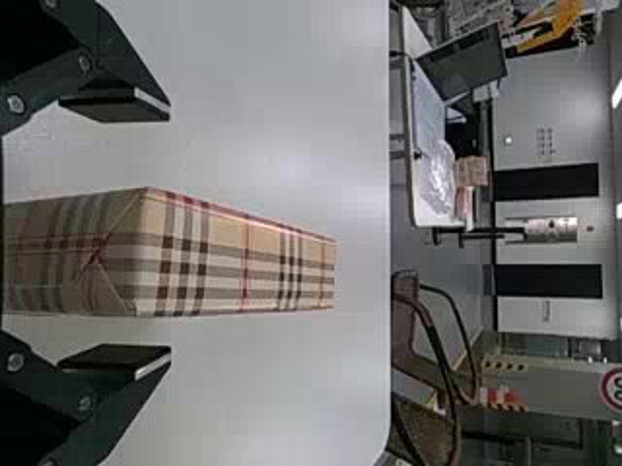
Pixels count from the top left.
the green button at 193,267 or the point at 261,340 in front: not in this picture
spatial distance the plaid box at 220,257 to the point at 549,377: 8.151 metres
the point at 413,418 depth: 1.405 metres
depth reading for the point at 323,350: 0.414 metres
